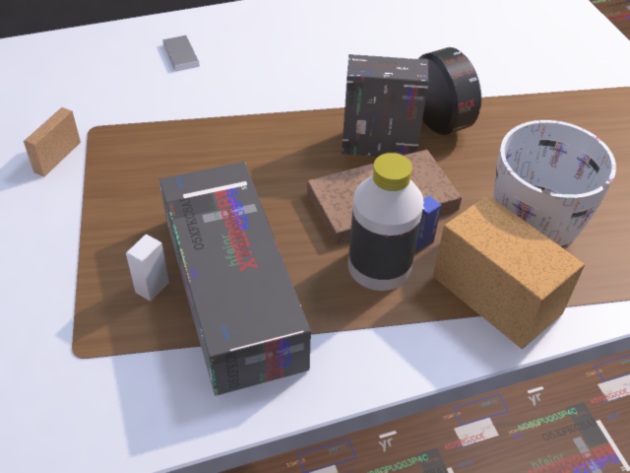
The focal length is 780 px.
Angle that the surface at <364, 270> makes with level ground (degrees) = 90°
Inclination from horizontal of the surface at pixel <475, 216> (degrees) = 0°
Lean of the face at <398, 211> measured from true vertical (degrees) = 33°
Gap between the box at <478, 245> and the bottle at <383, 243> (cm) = 1.9 cm
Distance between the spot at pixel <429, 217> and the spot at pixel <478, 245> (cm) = 6.8 cm
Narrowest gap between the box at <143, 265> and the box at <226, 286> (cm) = 1.2 cm
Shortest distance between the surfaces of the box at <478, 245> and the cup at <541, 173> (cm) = 0.8 cm
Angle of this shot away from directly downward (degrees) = 42°
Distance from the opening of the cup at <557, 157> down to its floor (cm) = 8.9 cm
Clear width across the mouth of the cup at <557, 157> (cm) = 9.0 cm
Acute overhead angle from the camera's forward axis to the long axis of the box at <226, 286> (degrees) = 20°
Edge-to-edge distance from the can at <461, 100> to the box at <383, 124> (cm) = 1.8 cm
